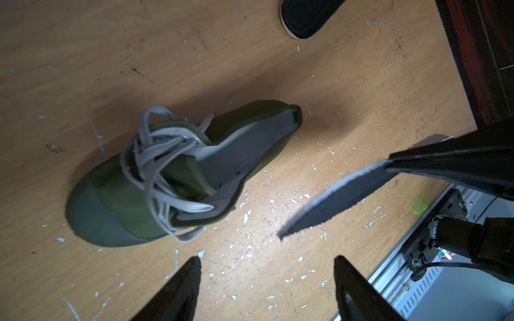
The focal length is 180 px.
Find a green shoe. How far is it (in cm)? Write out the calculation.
Location: (166, 187)
Edges: (140, 126), (230, 211)
Apparent size = sqrt((230 - 140)**2 + (211 - 126)**2) = 124 px
Real size ~ 10.5 cm
Distance = focal length * real size / apparent size = 180 * 10.5 / 124 = 15.2 cm
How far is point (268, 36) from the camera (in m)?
0.270
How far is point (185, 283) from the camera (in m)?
0.076
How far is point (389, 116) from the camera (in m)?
0.352
